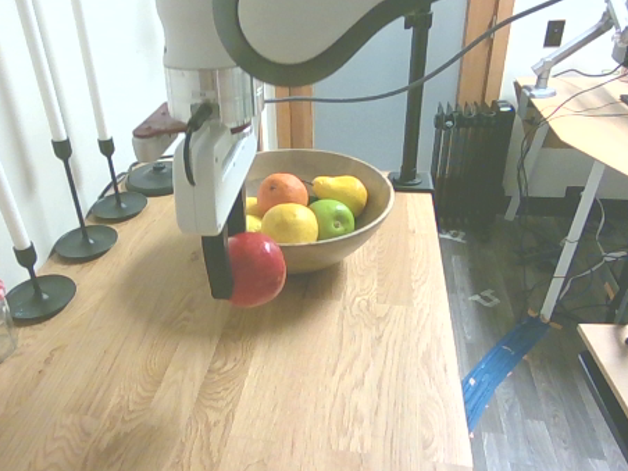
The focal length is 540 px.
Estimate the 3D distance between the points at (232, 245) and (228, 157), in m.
0.143
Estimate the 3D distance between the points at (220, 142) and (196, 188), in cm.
4.5
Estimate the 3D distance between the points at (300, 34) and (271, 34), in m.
0.018
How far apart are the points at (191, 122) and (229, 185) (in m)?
0.082
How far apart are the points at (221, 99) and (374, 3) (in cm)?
16.4
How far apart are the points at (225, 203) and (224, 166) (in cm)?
3.3
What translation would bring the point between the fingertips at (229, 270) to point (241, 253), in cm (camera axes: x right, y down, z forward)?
1.2, -1.6, 2.5
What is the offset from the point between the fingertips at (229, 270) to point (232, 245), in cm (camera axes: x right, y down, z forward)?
0.2, -2.6, 2.2
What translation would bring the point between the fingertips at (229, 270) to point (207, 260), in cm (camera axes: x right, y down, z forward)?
-2.0, -1.5, -5.6
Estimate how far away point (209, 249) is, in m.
0.517
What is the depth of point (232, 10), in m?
0.340
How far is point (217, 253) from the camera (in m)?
0.518
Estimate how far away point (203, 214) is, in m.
0.440
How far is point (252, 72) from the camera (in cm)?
37.0
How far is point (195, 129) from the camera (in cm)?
42.2
